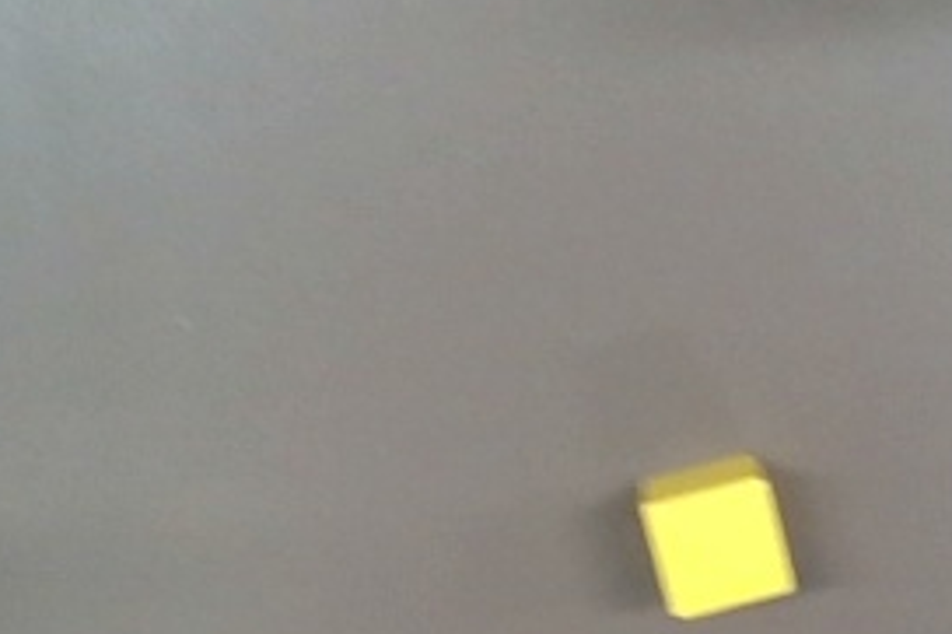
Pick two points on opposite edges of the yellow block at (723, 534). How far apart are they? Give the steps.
Real span ≈ 5.5 cm
Edge pixels: (650, 553), (783, 520)
Apparent span = √((783 − 650)² + (553 − 520)²) = 137 px
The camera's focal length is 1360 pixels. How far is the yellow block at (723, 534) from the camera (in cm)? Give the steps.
Distance from the camera = focal length × real span / apparent span = 1360 × 5.5 / 137 = 54.6 cm
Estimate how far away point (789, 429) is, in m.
0.59
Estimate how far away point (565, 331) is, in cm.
57.9
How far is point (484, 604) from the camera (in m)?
0.61
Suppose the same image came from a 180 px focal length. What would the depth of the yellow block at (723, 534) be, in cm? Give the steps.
Distance from the camera = focal length × real span / apparent span = 180 × 5.5 / 137 = 7.2 cm
